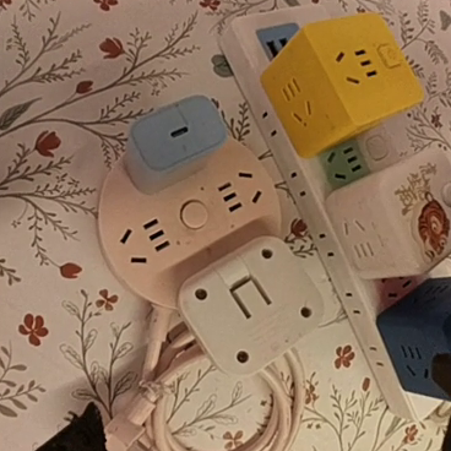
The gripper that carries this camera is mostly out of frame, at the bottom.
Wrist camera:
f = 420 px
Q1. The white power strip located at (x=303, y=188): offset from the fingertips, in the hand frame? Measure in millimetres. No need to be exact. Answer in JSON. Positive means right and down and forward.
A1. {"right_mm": 17, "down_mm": -1, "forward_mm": 179}

